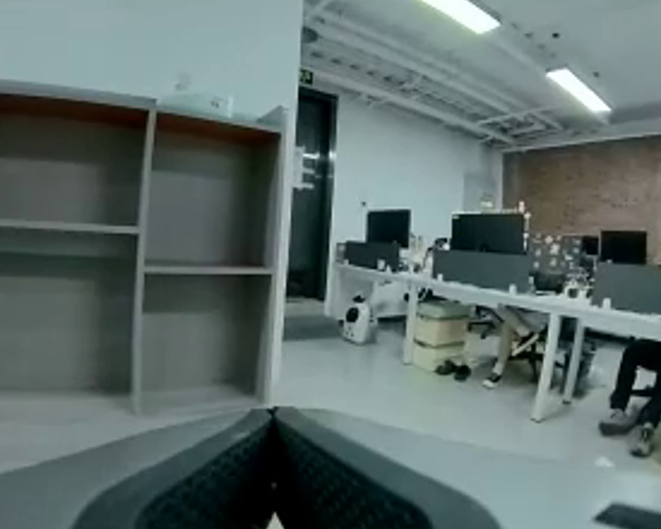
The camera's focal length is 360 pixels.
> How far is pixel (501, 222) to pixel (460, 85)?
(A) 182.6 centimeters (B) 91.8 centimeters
(A) 182.6 centimeters
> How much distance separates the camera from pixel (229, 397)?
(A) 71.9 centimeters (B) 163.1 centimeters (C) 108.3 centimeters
(A) 71.9 centimeters
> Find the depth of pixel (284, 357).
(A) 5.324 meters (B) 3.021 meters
(B) 3.021 meters
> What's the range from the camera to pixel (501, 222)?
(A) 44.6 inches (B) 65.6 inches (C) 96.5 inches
(C) 96.5 inches
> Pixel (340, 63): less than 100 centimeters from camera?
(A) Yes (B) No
(B) No
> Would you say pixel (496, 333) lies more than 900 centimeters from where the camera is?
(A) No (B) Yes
(A) No
